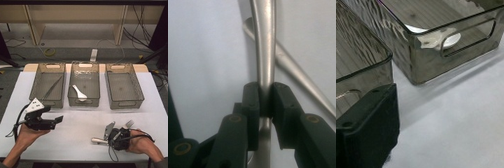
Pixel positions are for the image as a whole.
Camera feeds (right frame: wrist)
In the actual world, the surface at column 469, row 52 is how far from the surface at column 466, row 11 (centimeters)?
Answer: roughly 10.5 centimeters
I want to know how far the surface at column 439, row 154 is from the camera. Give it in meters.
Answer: It's about 0.201 meters away.
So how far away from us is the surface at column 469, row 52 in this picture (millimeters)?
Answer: 266 millimeters.
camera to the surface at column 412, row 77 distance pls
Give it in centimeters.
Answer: That's 24.8 centimeters.
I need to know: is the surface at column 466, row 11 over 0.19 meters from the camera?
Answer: Yes
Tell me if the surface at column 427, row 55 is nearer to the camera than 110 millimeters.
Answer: No
